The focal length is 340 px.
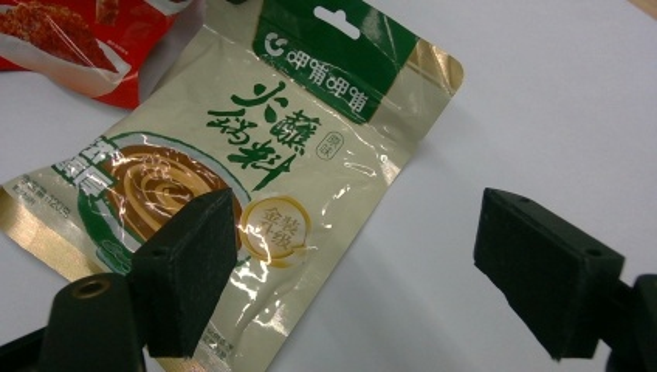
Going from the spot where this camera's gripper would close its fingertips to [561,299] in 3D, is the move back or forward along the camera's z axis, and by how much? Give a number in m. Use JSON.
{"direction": "back", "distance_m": 0.044}

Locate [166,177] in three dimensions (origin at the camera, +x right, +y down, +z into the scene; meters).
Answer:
(-0.062, -0.003, 0.130)

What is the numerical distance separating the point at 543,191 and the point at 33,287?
22.9 cm

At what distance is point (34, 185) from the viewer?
0.410ft

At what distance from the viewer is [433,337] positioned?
0.134 meters

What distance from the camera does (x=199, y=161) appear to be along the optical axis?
137 millimetres

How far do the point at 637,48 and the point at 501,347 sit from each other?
0.258m

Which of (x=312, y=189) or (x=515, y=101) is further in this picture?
(x=515, y=101)

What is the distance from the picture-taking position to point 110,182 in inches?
4.87

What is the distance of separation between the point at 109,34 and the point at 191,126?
6.2 centimetres

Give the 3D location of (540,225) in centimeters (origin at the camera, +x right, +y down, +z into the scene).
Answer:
(4.7, 0.9, 7.4)

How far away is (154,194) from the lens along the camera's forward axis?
126 millimetres

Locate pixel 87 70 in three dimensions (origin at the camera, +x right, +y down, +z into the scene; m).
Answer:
(-0.108, -0.052, 0.150)

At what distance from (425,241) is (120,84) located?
0.155m

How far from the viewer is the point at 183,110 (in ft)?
0.488

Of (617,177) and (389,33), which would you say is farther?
(617,177)

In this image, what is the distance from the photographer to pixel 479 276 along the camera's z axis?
0.149 metres

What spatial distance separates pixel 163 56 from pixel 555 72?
24.5 cm

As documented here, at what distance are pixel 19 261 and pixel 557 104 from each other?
28.3 centimetres

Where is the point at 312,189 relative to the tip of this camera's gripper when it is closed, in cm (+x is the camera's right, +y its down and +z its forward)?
(-1.6, -0.5, 3.9)

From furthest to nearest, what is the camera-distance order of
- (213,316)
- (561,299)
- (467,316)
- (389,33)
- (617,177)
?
1. (617,177)
2. (389,33)
3. (467,316)
4. (213,316)
5. (561,299)

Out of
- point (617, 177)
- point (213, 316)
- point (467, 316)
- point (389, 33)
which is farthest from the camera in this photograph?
point (617, 177)

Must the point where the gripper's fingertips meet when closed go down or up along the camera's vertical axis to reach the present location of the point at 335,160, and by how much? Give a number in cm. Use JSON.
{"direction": "up", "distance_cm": 1.9}

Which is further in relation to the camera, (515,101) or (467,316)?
(515,101)

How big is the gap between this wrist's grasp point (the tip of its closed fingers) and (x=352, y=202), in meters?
0.044

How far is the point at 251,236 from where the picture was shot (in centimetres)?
13.0

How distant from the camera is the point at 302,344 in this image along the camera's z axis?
126 mm
